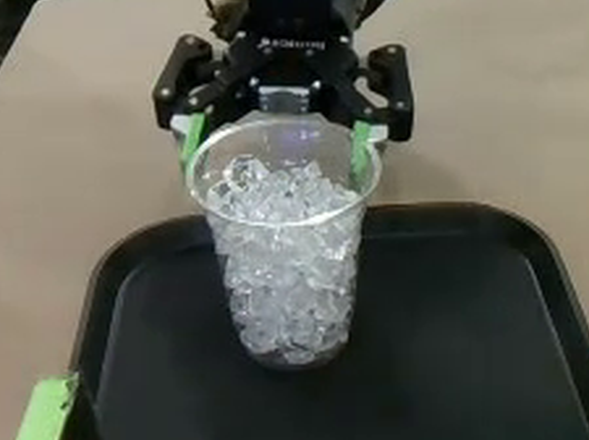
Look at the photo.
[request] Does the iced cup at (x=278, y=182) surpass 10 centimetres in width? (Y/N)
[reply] N.
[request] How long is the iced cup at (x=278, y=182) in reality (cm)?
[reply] 12.1 centimetres.
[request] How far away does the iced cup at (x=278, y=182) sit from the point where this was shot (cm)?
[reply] 45.5 centimetres.
